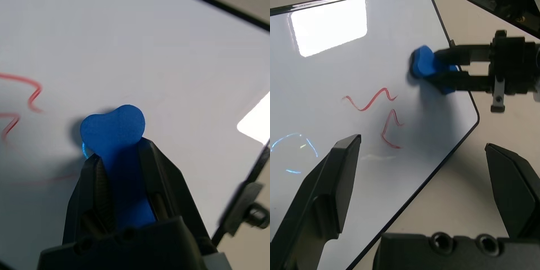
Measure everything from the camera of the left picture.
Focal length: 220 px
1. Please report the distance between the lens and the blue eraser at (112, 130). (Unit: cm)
12.4 centimeters.
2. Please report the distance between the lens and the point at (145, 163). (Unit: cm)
10.2 centimeters.
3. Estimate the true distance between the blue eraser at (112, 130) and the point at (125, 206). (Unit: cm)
4.4 centimeters.
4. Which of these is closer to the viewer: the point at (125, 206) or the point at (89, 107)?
The point at (125, 206).
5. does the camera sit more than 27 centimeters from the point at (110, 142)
No.
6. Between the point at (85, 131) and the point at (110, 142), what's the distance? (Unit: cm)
1.7 centimeters.
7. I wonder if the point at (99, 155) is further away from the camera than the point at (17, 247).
No.
